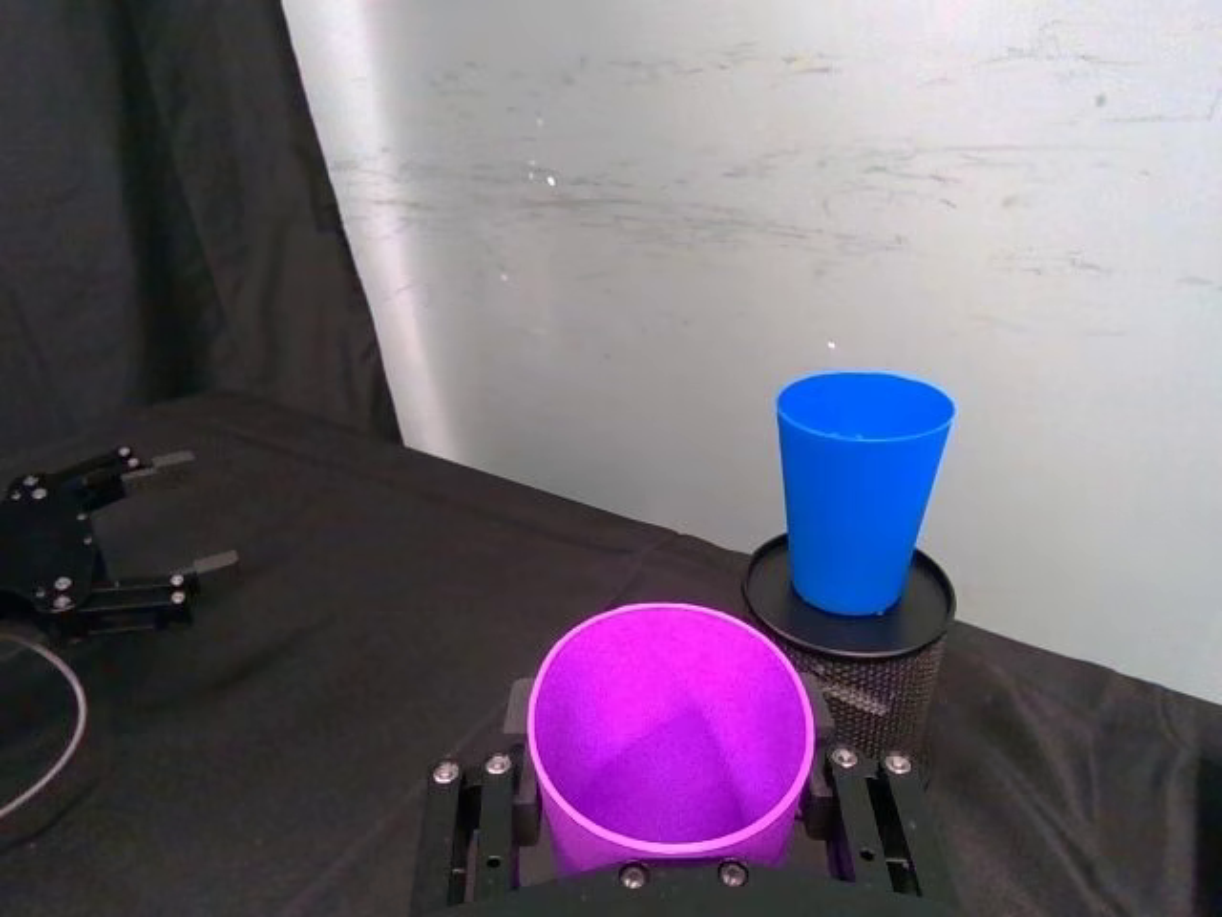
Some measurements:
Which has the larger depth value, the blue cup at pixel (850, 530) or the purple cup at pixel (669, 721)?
blue cup
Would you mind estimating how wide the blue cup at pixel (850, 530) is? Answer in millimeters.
50
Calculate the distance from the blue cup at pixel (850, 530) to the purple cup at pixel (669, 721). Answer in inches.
5.1
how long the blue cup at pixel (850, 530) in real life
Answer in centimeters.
9.4
